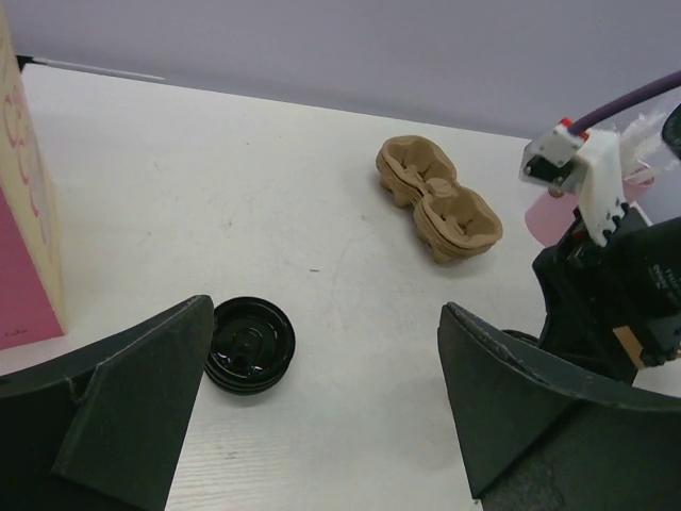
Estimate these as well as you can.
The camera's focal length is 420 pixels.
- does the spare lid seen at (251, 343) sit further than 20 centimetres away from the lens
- yes
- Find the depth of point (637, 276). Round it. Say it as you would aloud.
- twenty-four centimetres
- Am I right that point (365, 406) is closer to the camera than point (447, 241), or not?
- yes
